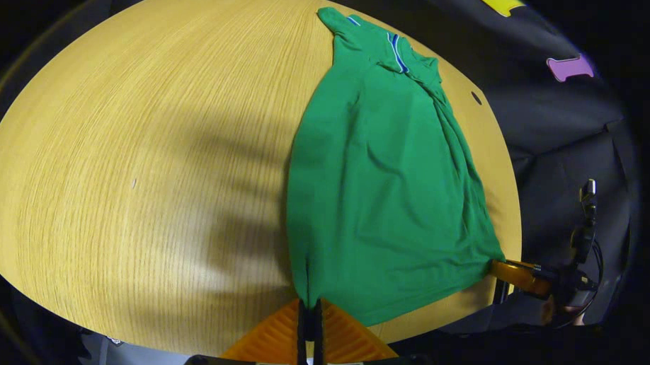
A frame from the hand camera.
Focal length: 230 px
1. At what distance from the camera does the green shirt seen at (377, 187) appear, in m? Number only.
0.217
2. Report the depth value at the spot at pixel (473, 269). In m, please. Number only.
0.261
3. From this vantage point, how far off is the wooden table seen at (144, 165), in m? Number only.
0.135
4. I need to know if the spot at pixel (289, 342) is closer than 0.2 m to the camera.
Yes.
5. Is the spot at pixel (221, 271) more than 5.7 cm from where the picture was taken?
Yes.
